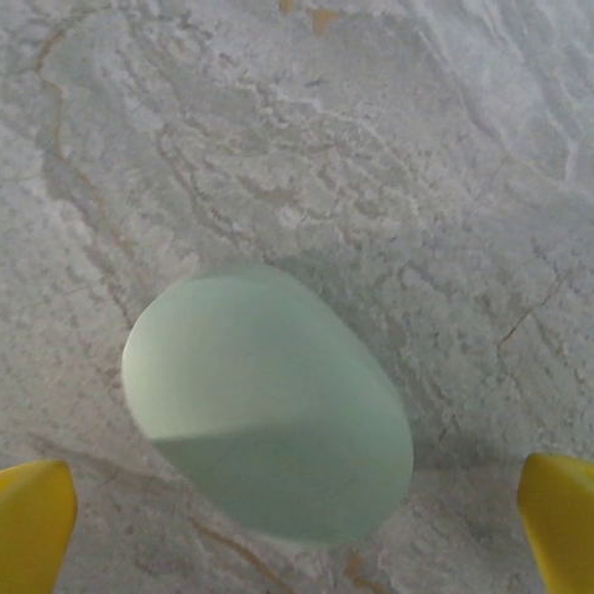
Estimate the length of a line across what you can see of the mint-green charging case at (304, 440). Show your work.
True span: about 5.9 cm
Edges: (159, 295), (384, 520)
Span in pixels = sqrt((384 - 159)^2 + (520 - 295)^2) = 318 px
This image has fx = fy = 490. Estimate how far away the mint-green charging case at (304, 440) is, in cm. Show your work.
Distance = focal length * true span / span in pixels = 490 * 5.9 / 318 = 9.1 cm
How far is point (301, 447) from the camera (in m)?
0.09
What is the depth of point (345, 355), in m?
0.08
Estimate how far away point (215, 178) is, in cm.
10.1
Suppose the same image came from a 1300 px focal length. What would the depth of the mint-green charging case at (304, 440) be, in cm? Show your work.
Distance = focal length * true span / span in pixels = 1300 * 5.9 / 318 = 24.1 cm
